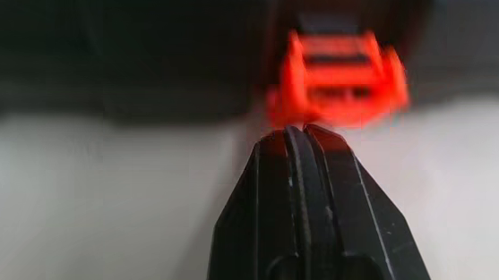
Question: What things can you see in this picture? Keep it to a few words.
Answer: Gripper, orange-red part, dark object, pale surface

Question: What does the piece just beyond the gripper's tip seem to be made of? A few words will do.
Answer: Probably plastic

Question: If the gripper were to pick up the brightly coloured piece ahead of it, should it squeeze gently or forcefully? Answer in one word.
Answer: Gently

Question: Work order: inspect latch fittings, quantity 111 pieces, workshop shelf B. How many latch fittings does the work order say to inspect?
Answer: The work order says to inspect 111 pieces.

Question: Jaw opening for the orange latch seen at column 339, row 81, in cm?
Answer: 3.0 cm

